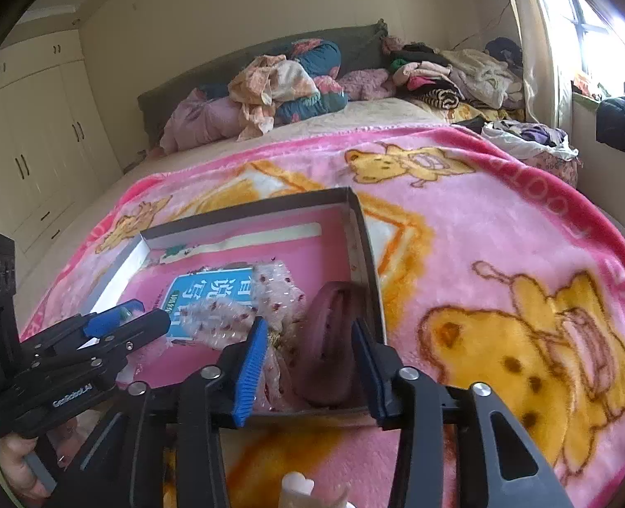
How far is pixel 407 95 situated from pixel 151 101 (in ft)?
6.804

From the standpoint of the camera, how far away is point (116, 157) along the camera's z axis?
2.071m

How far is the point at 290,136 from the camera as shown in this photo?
780 mm

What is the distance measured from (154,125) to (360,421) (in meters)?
2.479

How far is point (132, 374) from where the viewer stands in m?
0.157

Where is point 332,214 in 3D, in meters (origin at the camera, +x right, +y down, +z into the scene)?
(0.022, -0.044, 0.279)

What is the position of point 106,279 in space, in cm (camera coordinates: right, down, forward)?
(-25.7, 3.0, 23.7)

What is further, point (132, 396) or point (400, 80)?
point (400, 80)

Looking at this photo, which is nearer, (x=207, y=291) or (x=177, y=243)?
(x=207, y=291)

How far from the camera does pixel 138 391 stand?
0.194ft

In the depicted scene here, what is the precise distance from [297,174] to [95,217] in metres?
0.935

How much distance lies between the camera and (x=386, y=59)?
135.0 centimetres

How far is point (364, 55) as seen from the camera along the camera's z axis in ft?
4.547

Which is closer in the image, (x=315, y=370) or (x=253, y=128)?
(x=315, y=370)

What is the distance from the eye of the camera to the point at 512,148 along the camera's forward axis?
31.74 inches

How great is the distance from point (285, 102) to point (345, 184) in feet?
2.782

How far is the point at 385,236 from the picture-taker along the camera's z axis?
24.3 centimetres

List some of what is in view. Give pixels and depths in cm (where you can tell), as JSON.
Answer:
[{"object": "sheer spotted bow", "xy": [266, 304]}, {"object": "pink bear blanket", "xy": [496, 247], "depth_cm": 19.6}, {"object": "dark maroon hair clip", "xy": [332, 342], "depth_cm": 14.1}, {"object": "box", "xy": [367, 255]}]
